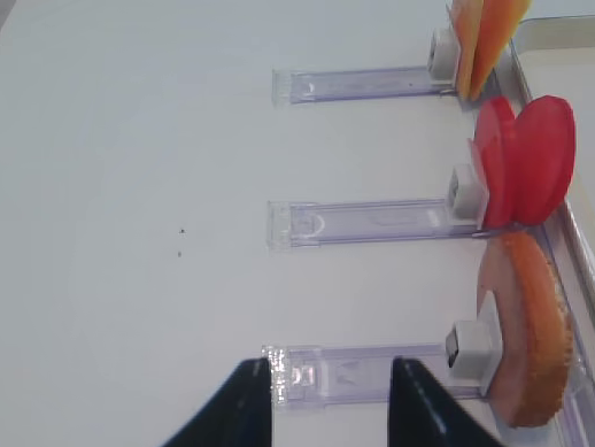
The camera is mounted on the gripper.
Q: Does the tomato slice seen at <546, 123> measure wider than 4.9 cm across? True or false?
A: false
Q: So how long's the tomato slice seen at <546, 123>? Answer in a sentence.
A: The estimated length of the tomato slice seen at <546, 123> is 7.5 cm.
